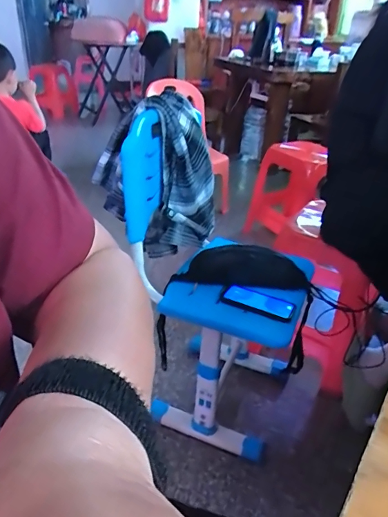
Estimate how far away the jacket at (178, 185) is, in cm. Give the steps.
Edges: (164, 89), (163, 256)
Actual span ≈ 41.1 cm
Span in pixels = √((164 − 163)² + (256 − 89)²) = 167 px
Focal length ≈ 410 px
Distance = focal length × actual span / span in pixels = 410 × 41.1 / 167 = 100.9 cm
